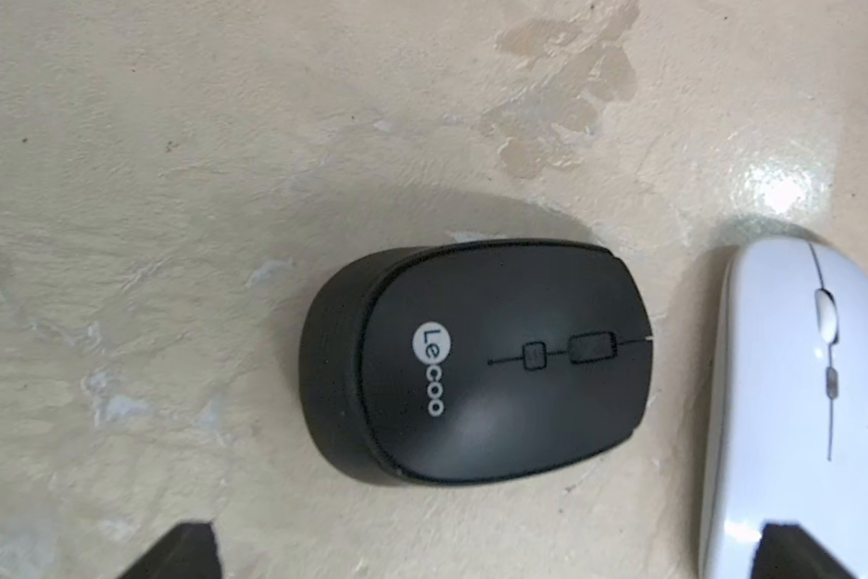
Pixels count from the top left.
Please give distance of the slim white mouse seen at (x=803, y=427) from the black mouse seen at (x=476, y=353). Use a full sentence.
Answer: The Euclidean distance from the slim white mouse seen at (x=803, y=427) to the black mouse seen at (x=476, y=353) measures 9.6 centimetres.
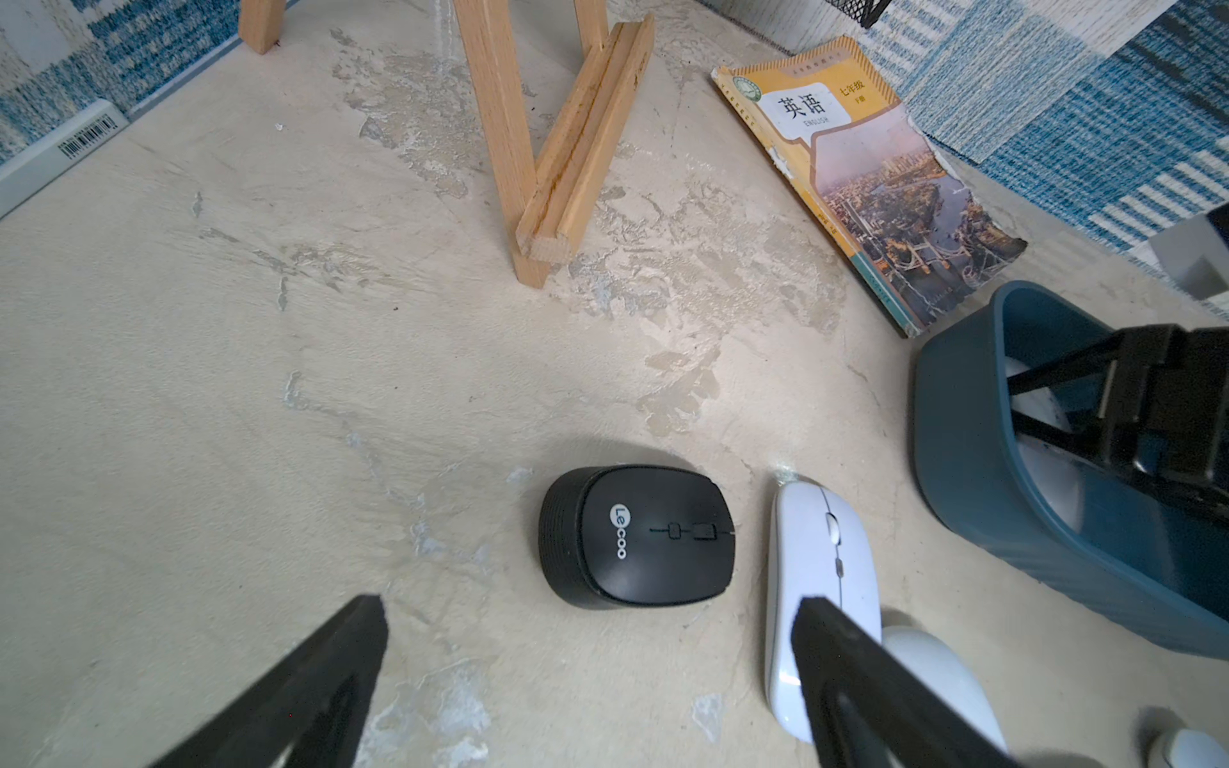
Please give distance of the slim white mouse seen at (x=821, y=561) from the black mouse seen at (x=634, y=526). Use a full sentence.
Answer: The Euclidean distance from the slim white mouse seen at (x=821, y=561) to the black mouse seen at (x=634, y=526) measures 10.0 centimetres.
